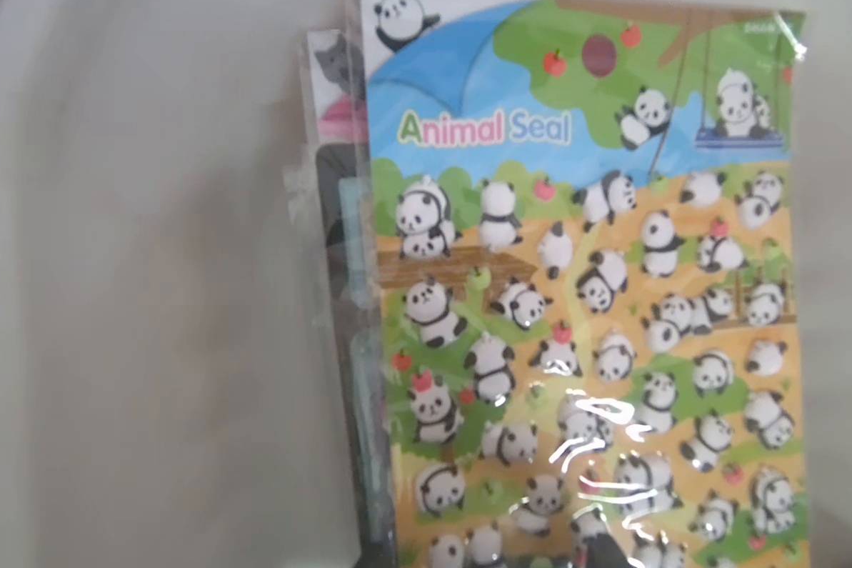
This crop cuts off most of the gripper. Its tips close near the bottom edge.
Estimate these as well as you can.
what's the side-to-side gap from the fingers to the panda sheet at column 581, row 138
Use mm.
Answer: 17 mm right.
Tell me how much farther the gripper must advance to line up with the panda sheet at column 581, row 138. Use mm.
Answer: 32 mm.
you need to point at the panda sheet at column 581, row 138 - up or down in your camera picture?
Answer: Up.
